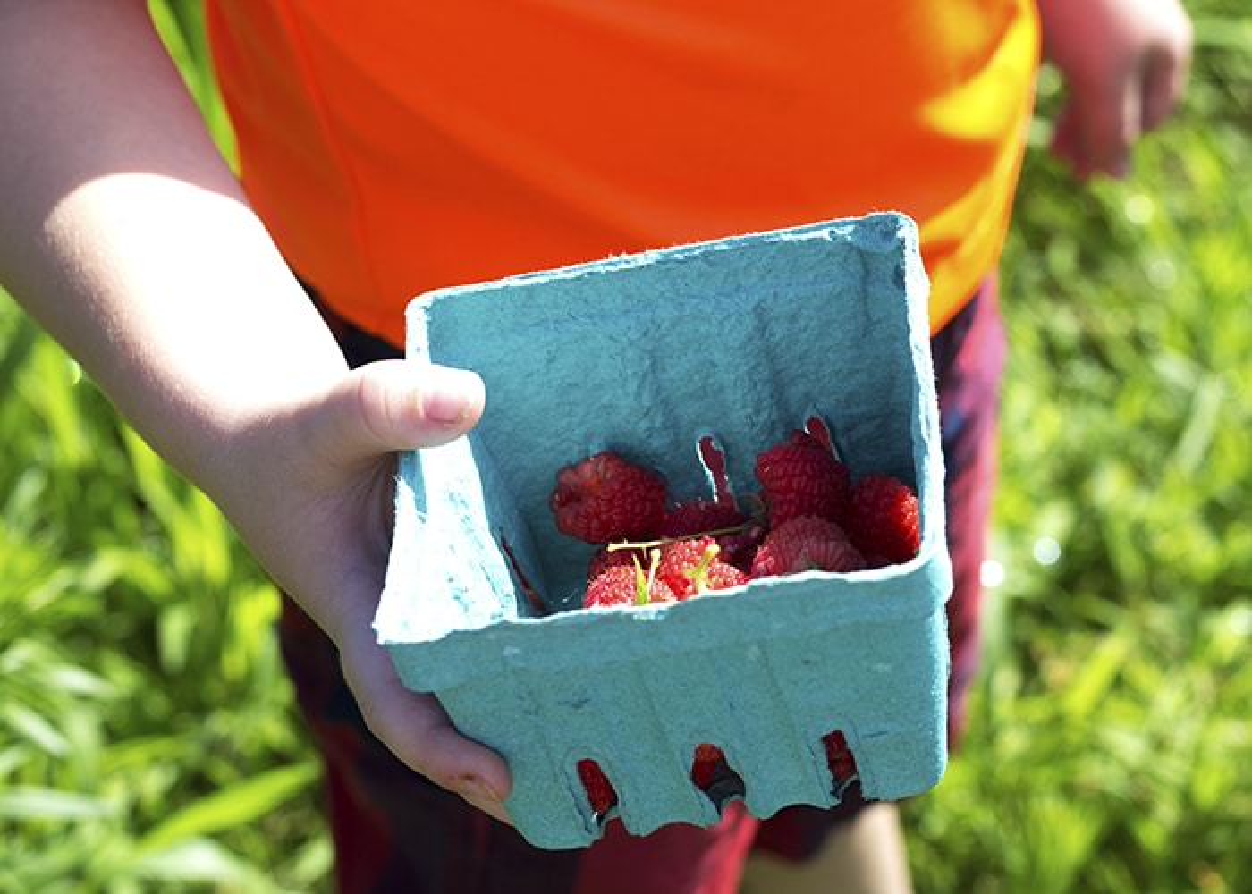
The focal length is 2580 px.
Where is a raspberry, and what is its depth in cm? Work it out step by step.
Pixel: (609, 499)
Edge pixels: (549, 497), (664, 503)
Size in pixels = √((664 - 549)² + (503 - 497)²) = 115 px
Physical size ≈ 2.4 cm
Depth = focal length × physical size / size in pixels = 2580 × 2.4 / 115 = 53.8 cm
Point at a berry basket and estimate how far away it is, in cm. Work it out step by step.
Pixel: (655, 412)
Edge pixels: (591, 841), (746, 235)
Size in pixels = √((746 - 591)² + (841 - 235)²) = 626 px
Physical size ≈ 12.2 cm
Depth = focal length × physical size / size in pixels = 2580 × 12.2 / 626 = 50.3 cm
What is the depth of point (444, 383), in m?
0.48
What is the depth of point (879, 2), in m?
0.56
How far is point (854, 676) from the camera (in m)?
0.47
